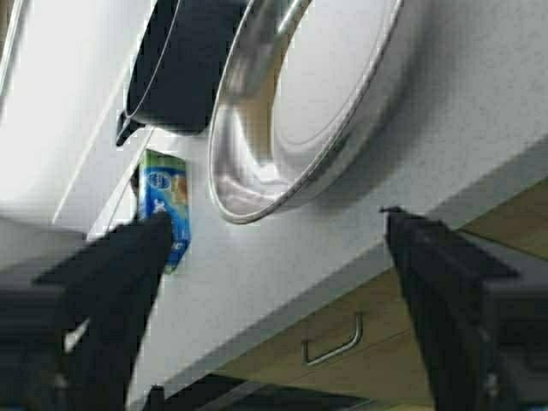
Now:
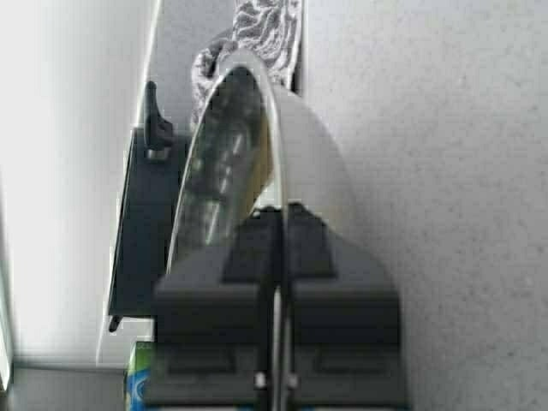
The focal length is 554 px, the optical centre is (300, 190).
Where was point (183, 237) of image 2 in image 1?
out of view
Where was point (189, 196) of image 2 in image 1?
out of view
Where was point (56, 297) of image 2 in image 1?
[40, 140]
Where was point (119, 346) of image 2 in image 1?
[81, 206]
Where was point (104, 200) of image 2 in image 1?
[124, 38]
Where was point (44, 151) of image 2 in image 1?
out of view
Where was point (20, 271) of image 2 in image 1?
[16, 104]
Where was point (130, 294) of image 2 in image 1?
[176, 83]
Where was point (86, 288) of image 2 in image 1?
[70, 136]
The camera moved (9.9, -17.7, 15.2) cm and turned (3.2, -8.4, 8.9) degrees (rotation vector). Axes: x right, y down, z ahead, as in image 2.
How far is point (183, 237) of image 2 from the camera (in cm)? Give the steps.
Same point in image 1: out of view, so can't triangulate
Depth ≈ 35.4 cm
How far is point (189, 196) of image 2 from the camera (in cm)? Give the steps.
Same point in image 1: out of view, so can't triangulate
Depth ≈ 34.6 cm
